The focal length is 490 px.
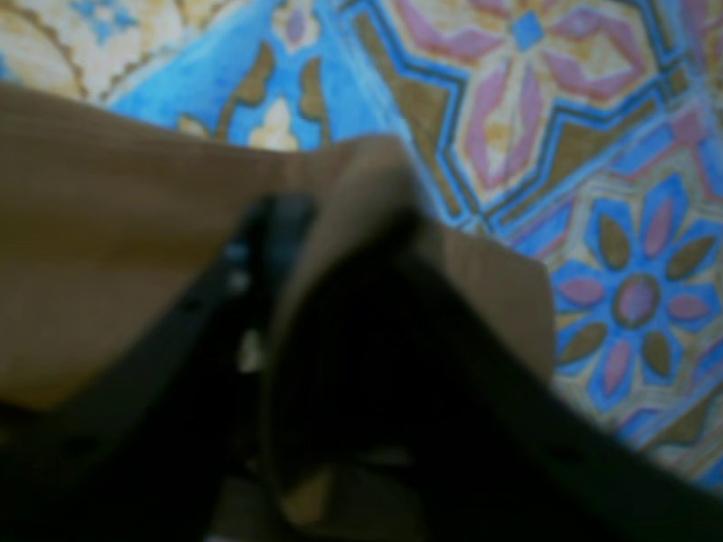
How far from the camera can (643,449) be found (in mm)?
179

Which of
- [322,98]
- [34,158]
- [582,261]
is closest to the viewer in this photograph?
[34,158]

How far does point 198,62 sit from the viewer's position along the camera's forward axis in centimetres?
11.4

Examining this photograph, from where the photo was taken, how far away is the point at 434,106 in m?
0.13

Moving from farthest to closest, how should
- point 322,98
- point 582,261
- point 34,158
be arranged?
point 582,261, point 322,98, point 34,158

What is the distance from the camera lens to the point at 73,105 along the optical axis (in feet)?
0.34

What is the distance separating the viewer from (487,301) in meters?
0.14

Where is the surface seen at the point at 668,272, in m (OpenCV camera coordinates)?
(0.098, 0.001, 0.166)

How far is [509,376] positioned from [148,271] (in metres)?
0.08

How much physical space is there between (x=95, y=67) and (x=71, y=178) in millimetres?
28

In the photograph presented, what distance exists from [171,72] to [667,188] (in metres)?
0.15

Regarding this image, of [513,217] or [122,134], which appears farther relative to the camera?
[513,217]

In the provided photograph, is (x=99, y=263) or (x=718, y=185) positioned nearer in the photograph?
(x=99, y=263)

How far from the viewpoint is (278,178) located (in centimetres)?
11.7

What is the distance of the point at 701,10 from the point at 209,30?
140mm

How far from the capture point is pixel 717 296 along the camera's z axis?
6.84 inches

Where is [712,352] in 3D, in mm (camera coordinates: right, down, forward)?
(120, 28, 179)

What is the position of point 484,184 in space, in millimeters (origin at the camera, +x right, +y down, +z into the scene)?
(34, -24, 142)

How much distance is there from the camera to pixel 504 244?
148 millimetres

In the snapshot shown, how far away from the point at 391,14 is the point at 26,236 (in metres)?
0.10

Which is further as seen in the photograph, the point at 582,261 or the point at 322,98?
the point at 582,261

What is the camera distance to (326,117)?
0.13 meters
